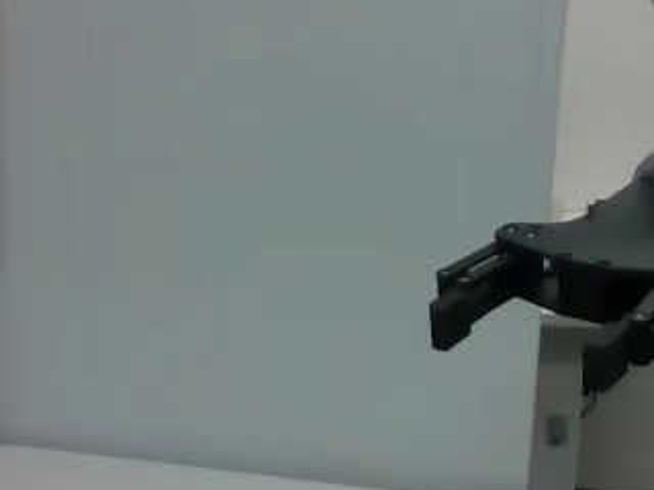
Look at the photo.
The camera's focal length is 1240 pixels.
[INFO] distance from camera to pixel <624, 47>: 257.0 cm
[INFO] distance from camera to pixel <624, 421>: 288.4 cm
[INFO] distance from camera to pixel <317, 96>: 85.3 cm
